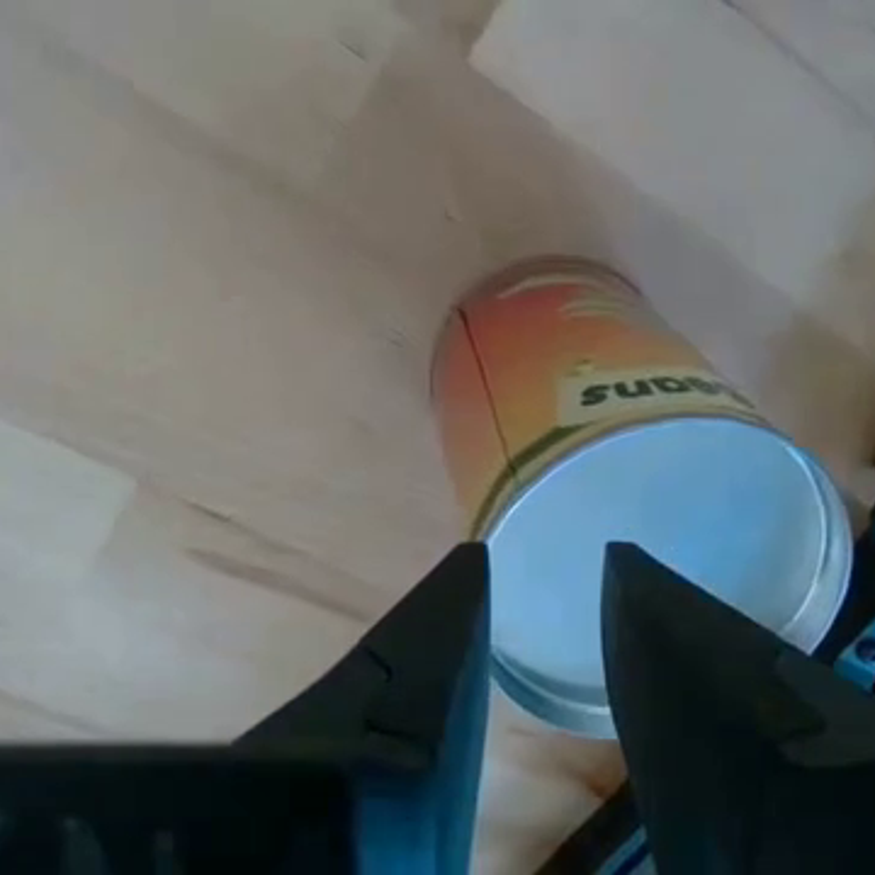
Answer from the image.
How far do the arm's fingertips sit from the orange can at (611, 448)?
My estimate: 0.024 m.

